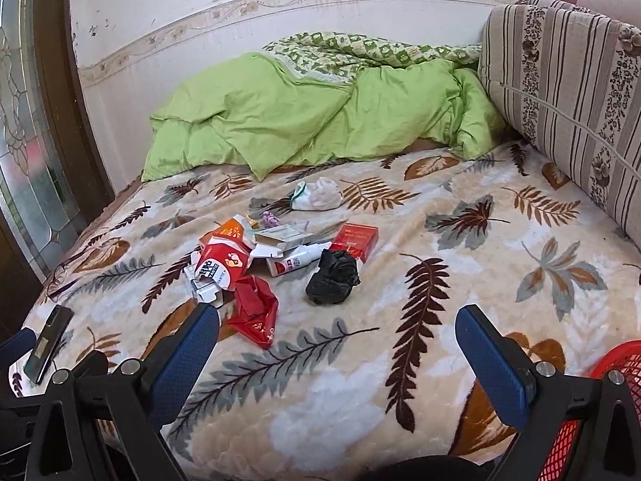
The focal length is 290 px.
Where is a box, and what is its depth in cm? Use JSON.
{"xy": [354, 238], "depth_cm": 42.6}
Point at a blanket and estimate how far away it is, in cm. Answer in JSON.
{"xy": [319, 97], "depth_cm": 72.6}
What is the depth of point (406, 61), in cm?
79.5
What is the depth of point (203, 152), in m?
0.723
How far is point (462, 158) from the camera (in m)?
0.685
